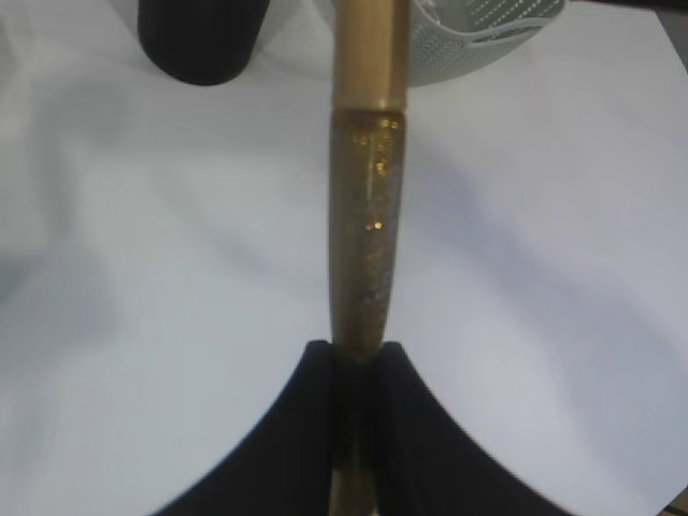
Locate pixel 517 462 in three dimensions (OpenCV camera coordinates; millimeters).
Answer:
(120, 153, 368)

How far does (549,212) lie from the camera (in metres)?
0.442

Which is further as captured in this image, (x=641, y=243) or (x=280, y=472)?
(x=641, y=243)

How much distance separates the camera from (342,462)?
0.337 ft

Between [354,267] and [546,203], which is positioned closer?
[354,267]

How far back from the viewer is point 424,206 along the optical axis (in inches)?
15.73

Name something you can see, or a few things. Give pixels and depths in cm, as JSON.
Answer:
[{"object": "gold glitter glue tube", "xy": [367, 215], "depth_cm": 9.3}]

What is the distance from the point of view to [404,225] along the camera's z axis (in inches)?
15.32

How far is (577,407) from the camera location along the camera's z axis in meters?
0.398

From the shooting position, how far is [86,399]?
0.287 metres

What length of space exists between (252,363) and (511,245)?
0.729 ft

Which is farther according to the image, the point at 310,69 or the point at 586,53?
the point at 586,53

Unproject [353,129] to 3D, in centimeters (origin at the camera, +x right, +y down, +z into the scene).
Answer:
(0.2, -1.9, 9.0)

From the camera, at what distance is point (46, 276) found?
0.298 meters

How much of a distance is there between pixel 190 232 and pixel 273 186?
0.065 metres

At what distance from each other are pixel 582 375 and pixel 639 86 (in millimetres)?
306

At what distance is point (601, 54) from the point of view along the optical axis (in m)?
0.525

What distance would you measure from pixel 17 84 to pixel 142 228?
114 millimetres
